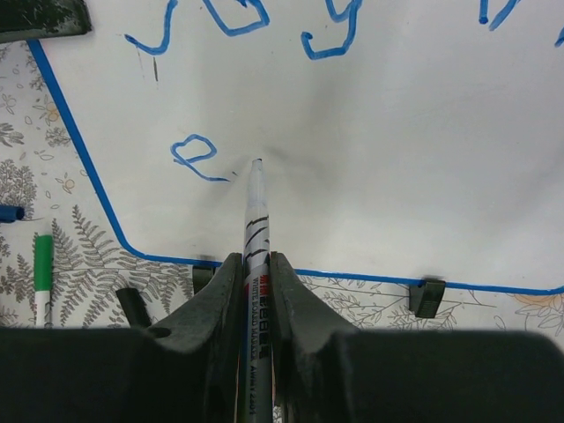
Out of the spot at pixel 253,24 and the spot at pixel 157,293, which is closer in?
(1) the spot at pixel 253,24
(2) the spot at pixel 157,293
Answer: 1
Could you estimate how much farther the spot at pixel 11,253 is from the camera than the spot at pixel 168,218?
(1) 0.030 metres
(2) 0.053 metres
(3) 0.091 metres
(4) 0.157 metres
Answer: 2
how far away is the spot at pixel 397,125 from the camera in this shot
(1) 0.173 metres
(2) 0.123 metres
Answer: 1
